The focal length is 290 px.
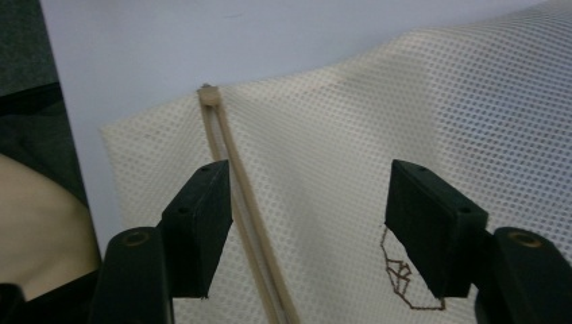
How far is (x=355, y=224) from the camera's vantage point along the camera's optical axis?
0.583 ft

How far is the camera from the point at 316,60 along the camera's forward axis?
207 millimetres

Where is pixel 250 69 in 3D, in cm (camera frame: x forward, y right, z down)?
(19.9, -2.4, -6.2)

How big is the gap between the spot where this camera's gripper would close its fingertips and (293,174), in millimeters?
67

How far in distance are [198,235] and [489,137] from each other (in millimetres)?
187

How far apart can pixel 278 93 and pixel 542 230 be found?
0.589ft

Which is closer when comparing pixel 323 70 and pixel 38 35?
pixel 323 70

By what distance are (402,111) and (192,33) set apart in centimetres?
15.0

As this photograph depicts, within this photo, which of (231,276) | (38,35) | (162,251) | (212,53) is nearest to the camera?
(162,251)

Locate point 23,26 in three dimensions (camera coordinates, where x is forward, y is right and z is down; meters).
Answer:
(0.792, -0.710, -0.367)

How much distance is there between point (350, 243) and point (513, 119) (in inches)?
4.97

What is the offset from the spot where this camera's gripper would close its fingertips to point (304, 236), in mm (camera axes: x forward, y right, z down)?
(58, 2, 37)

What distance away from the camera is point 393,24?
0.224 metres

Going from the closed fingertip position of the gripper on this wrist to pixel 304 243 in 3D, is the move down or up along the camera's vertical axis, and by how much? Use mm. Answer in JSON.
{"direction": "down", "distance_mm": 41}

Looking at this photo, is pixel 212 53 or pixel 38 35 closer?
pixel 212 53

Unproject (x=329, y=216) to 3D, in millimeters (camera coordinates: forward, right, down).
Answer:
(176, 27, 33)

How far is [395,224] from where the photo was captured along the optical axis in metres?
0.097

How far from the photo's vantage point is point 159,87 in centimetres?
18.7

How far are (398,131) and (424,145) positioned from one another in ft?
0.059

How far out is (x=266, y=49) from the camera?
0.204 meters

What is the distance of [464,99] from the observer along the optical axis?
0.182 metres

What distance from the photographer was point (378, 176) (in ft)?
0.614

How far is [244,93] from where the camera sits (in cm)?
19.1

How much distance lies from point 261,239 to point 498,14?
264 mm

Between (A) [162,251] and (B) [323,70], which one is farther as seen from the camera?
(B) [323,70]

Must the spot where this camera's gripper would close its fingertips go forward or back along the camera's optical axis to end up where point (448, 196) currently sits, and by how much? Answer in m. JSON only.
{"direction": "back", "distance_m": 0.037}

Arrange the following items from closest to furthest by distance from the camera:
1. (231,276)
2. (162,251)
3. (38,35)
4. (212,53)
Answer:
(162,251), (231,276), (212,53), (38,35)
